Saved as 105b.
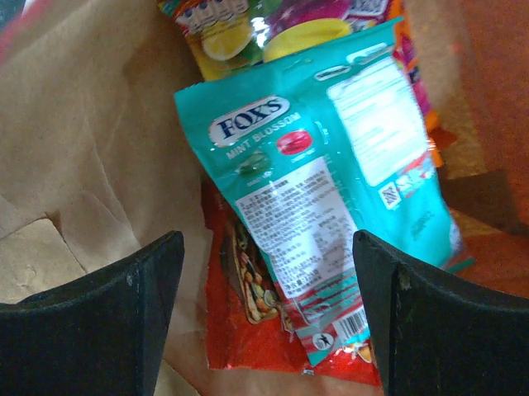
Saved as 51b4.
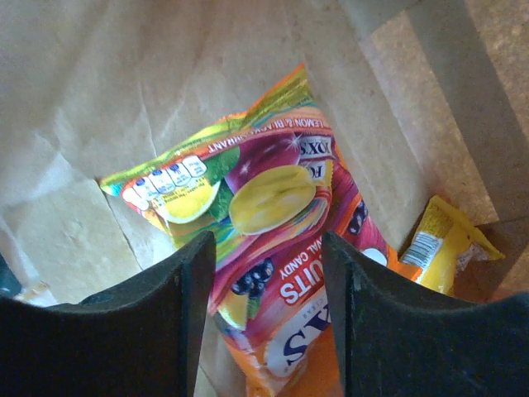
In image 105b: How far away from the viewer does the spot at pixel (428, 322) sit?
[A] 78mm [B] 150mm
A
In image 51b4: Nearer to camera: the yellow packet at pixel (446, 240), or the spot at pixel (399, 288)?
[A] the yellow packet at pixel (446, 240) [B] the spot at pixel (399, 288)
B
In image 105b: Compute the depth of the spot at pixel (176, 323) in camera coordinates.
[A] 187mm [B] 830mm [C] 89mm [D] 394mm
A
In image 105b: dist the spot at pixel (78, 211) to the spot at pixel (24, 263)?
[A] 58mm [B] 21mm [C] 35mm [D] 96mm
C
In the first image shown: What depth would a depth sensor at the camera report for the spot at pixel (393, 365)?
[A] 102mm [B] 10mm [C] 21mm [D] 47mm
A
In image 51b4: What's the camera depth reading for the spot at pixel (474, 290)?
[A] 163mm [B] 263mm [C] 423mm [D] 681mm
B
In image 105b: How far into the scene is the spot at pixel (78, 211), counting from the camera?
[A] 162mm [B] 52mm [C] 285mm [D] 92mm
A
